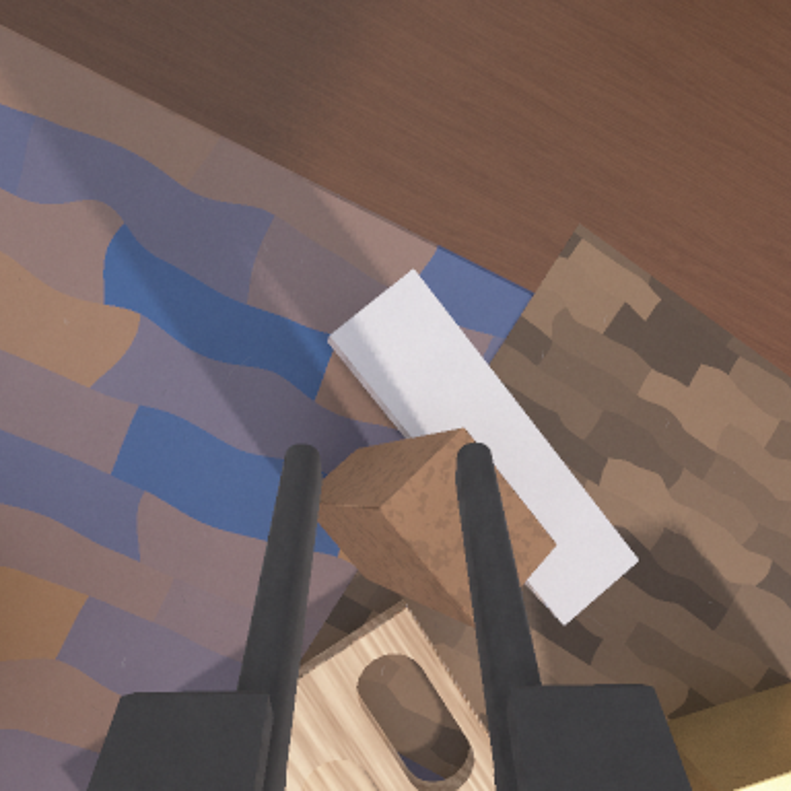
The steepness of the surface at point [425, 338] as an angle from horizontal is 0°.
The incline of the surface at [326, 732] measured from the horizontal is 0°.
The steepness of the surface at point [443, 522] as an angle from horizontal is 17°.
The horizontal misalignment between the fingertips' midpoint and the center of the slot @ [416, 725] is 138 mm.
